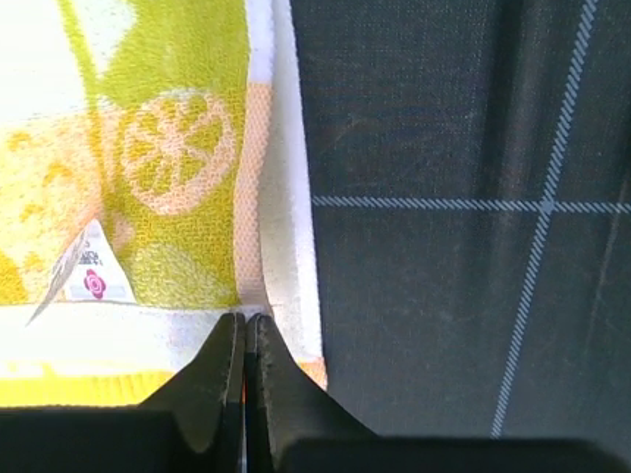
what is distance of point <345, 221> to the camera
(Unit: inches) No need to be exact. 7 inches
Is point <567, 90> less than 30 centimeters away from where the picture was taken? Yes
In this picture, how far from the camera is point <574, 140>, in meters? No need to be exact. 0.16 meters
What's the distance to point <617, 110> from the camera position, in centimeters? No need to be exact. 16 centimeters
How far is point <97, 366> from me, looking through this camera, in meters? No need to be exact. 0.19 meters
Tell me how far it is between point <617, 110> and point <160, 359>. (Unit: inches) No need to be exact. 6 inches
